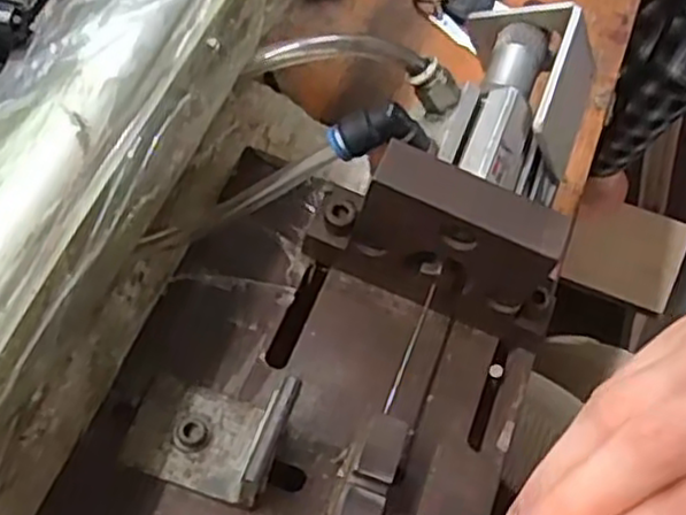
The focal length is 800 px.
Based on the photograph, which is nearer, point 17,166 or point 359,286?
point 17,166

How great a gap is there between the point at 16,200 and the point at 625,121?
26.53 inches

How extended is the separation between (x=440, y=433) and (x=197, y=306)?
4.18 inches

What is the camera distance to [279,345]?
311 millimetres

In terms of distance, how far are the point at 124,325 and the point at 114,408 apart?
0.137 feet

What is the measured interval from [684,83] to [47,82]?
63.7cm

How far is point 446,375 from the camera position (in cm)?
31.8

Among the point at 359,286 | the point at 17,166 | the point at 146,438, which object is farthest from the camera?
the point at 359,286

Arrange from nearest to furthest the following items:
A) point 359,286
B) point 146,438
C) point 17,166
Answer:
point 17,166
point 146,438
point 359,286

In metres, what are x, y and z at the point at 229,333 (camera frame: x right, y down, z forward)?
(-0.042, 0.030, 0.311)

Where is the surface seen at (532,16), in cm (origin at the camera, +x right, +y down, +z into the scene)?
(8.7, -10.8, 35.7)

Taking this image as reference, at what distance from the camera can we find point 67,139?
240mm

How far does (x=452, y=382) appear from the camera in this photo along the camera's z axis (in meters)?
0.316

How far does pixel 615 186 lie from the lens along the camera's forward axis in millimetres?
1003

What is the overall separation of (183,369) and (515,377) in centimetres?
13.1

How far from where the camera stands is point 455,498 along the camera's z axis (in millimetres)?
297

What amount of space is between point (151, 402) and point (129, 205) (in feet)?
0.259

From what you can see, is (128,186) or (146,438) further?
(146,438)

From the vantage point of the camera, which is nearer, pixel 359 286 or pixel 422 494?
pixel 422 494

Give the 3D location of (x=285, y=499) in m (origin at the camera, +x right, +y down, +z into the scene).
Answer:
(-0.019, 0.087, 0.285)

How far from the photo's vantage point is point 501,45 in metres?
0.355

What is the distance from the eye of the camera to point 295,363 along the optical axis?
12.20 inches

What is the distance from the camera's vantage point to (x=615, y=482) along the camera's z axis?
189mm
